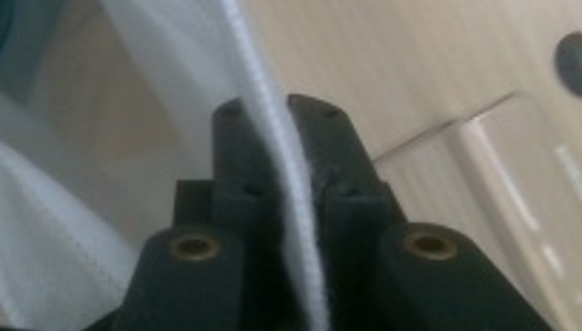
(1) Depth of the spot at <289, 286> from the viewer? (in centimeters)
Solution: 8.5 centimeters
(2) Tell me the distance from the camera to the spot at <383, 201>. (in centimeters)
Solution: 8.1 centimeters
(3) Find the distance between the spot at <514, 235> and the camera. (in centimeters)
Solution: 43.3 centimeters
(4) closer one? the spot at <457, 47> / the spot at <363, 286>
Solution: the spot at <363, 286>
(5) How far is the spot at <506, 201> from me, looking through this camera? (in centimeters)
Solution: 43.3 centimeters
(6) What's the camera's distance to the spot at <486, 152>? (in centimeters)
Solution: 43.2 centimeters
